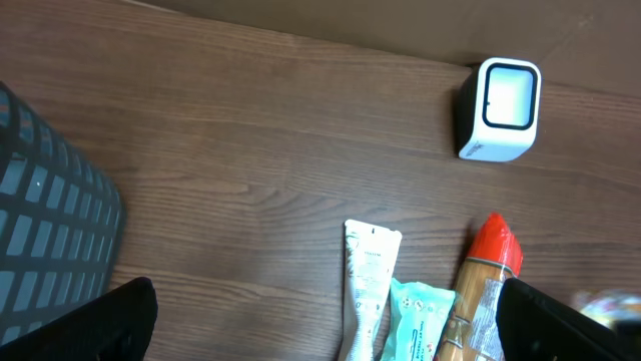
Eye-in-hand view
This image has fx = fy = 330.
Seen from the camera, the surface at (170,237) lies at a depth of 40.8 cm.
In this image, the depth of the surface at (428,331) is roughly 37.4 cm.
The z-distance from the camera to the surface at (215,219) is 42.0 cm.
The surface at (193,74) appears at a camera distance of 47.9 cm.
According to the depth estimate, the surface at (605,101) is 54.1 cm from the camera.
